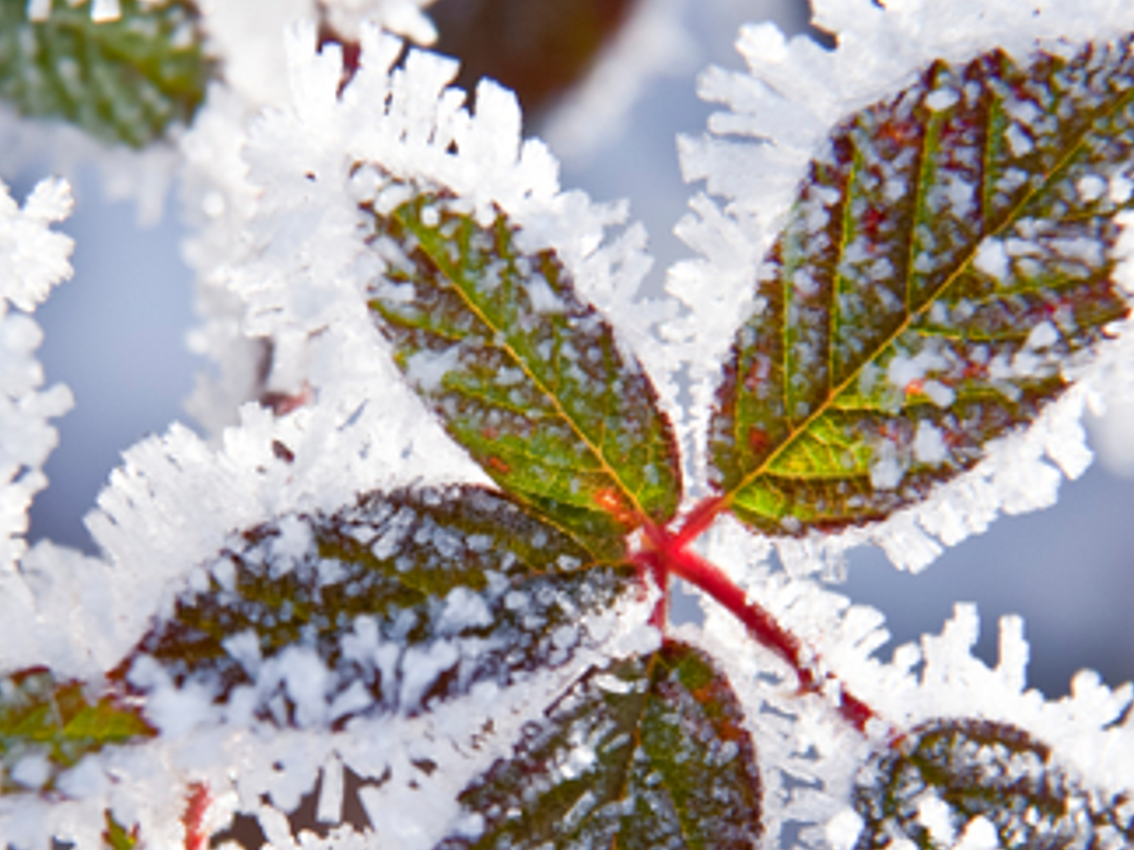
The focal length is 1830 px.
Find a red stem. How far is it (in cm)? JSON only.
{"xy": [743, 606], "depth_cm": 11.4}
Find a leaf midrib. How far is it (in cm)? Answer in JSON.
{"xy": [911, 274], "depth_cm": 10.9}
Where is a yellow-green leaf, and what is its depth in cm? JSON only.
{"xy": [936, 281], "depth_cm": 10.9}
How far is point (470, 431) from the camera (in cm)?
11.0
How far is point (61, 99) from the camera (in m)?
0.147
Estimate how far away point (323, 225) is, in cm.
10.5
